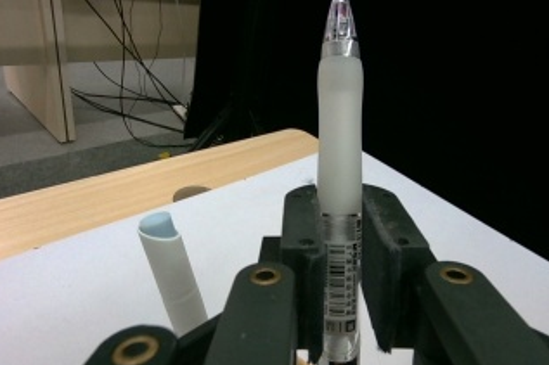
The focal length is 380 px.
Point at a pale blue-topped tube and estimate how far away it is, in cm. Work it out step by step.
Position in the image: (172, 272)
Edges: (155, 278), (189, 265)
Span in the image = √((189 − 155)² + (278 − 265)²) = 36 px
Actual span ≈ 1.2 cm
Depth = focal length × actual span / span in the image = 380 × 1.2 / 36 = 12.7 cm
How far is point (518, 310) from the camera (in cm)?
34.5
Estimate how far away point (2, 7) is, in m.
1.236
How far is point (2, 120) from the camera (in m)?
1.636
